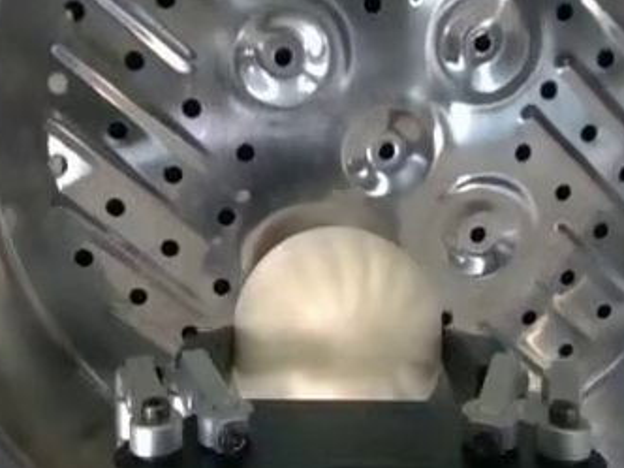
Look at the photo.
From the camera's viewpoint, the farther of point <59, 132> and point <557, 339> is point <557, 339>.
Checking point <181, 74> against point <224, 444>, the one with less depth is point <224, 444>.
distance from point <59, 132> to point <448, 252> is roughly 15 cm
The estimated depth of point <480, 40> from the camera is 22 cm.
Relative to the camera, point <448, 252> sits at a depth of 24 cm.
Going straight from point <181, 74> to point <480, 40> covers 11 cm.
Point <476, 138> lies at roughly 23 cm from the camera.
